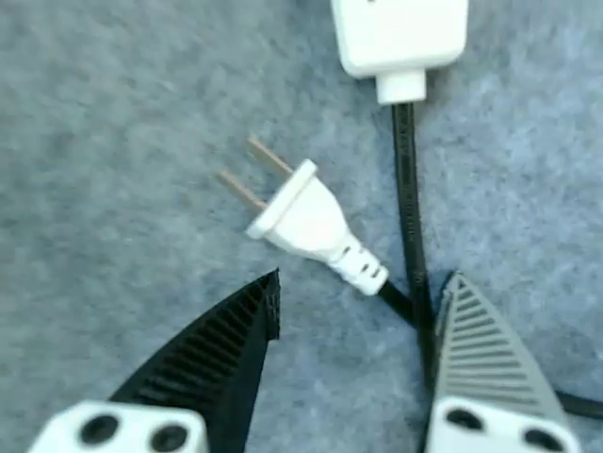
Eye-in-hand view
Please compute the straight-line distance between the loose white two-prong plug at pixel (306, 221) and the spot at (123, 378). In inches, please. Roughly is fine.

4 in.

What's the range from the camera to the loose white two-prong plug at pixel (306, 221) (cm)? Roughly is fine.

11 cm.

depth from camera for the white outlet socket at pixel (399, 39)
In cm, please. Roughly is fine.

11 cm.

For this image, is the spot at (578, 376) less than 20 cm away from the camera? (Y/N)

Y.

